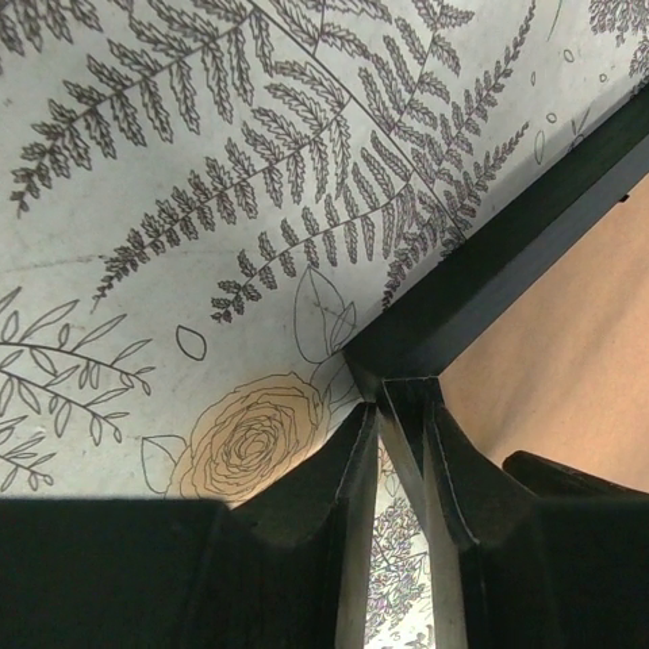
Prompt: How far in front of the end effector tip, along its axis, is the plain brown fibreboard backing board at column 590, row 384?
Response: 2.2 inches

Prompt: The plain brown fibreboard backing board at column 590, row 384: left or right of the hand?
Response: right

